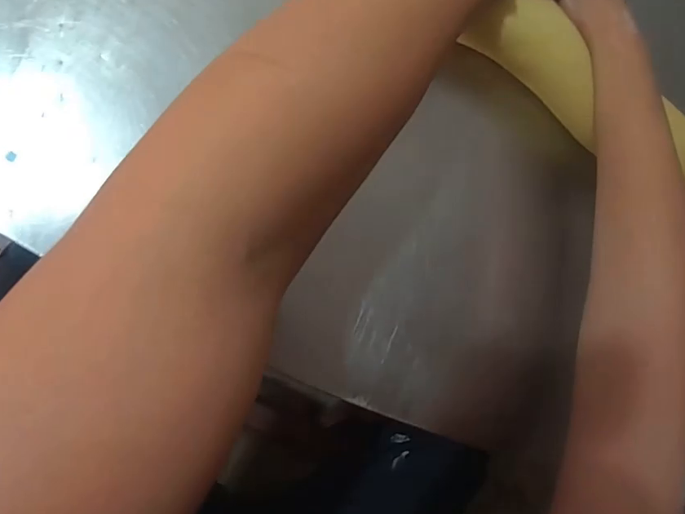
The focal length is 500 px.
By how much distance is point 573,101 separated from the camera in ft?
1.10

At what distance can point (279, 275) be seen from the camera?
17.7 cm

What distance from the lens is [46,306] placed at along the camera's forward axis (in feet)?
0.42

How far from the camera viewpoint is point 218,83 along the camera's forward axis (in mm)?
164

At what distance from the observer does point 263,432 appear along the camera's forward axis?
56.8cm

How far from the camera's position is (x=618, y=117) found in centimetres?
30.1

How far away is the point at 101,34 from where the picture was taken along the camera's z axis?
0.26 metres
